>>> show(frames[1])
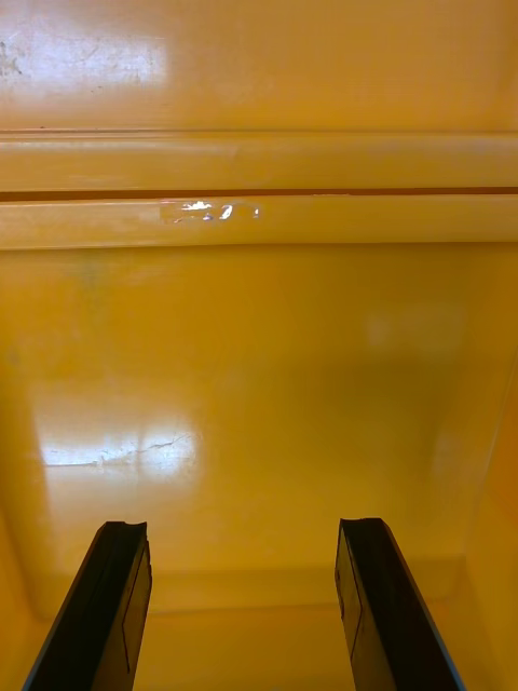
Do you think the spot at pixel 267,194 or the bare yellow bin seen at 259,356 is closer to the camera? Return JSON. {"result": "spot at pixel 267,194"}
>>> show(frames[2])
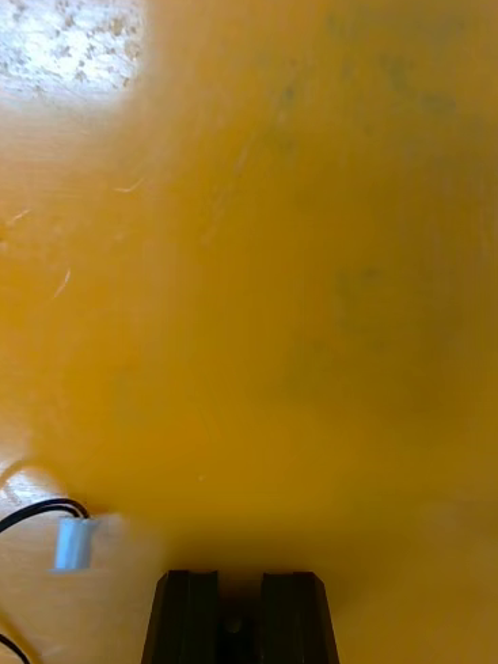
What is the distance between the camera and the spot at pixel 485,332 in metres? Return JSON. {"result_m": 0.082}
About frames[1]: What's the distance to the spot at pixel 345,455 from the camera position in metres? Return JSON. {"result_m": 0.251}
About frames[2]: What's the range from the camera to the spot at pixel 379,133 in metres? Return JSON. {"result_m": 0.072}
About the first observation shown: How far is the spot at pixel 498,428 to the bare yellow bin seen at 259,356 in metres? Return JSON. {"result_m": 0.149}
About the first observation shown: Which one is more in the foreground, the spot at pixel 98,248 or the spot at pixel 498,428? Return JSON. {"result": "spot at pixel 98,248"}
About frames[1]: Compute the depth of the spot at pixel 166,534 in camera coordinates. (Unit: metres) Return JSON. {"result_m": 0.271}
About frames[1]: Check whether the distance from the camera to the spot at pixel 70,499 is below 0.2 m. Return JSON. {"result": false}
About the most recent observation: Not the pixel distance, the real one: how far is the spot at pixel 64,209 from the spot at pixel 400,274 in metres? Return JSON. {"result_m": 0.049}
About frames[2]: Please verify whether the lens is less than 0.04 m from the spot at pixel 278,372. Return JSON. {"result": false}
